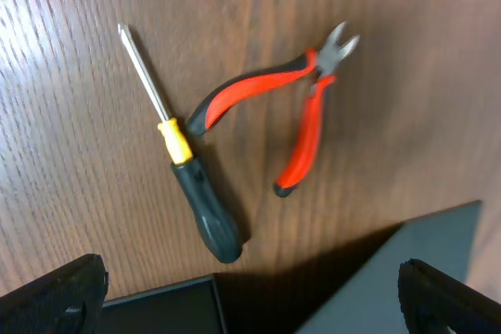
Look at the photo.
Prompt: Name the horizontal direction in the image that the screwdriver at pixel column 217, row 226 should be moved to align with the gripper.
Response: right

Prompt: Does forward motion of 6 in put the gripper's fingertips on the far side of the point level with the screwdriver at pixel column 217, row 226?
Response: yep

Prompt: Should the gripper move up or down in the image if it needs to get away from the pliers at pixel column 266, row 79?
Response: down

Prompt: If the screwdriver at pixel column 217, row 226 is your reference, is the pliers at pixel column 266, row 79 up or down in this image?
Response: up

